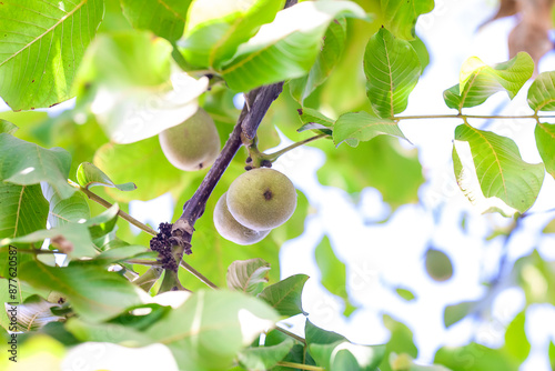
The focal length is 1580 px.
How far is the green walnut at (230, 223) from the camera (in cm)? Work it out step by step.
Opposite edges: (218, 200), (263, 239)
Actual size ≈ 3.5 cm
Size in pixels = √((263 − 218)² + (239 − 200)²) = 60 px
Distance = focal length × actual size ÷ size in pixels = 1580 × 3.5 ÷ 60 = 92.2 cm
